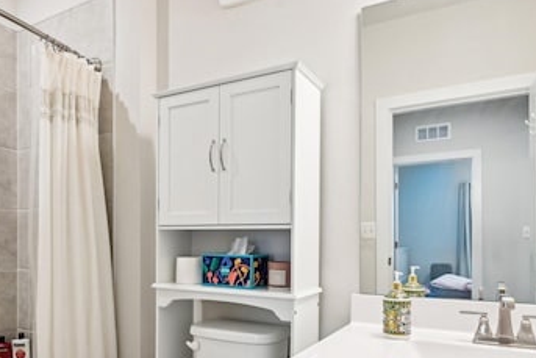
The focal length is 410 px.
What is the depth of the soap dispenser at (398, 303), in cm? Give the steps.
Edges: (396, 271), (396, 337)
Real span ≈ 21.0 cm
Span in pixels = 337 - 271 = 66 px
Depth = focal length × real span / span in pixels = 410 × 21.0 / 66 = 130.5 cm
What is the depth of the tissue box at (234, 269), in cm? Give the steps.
Edges: (201, 270), (268, 271)
Real span ≈ 27.1 cm
Span in pixels = √((268 - 201)² + (271 - 270)²) = 67 px
Depth = focal length × real span / span in pixels = 410 × 27.1 / 67 = 165.8 cm
